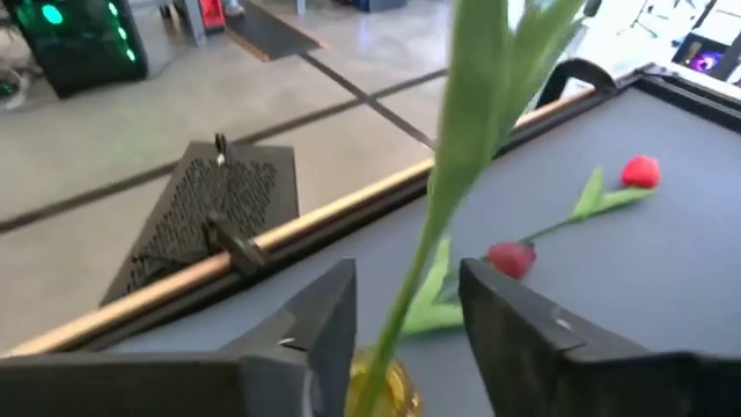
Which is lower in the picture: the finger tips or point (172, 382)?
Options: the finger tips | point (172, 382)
point (172, 382)

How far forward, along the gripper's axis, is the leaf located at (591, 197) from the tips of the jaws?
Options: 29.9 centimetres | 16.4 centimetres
29.9 centimetres

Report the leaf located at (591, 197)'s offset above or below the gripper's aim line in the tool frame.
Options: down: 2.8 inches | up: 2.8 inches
down: 2.8 inches

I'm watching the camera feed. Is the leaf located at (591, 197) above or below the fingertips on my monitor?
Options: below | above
above

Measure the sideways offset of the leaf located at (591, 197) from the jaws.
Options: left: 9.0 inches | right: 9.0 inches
right: 9.0 inches

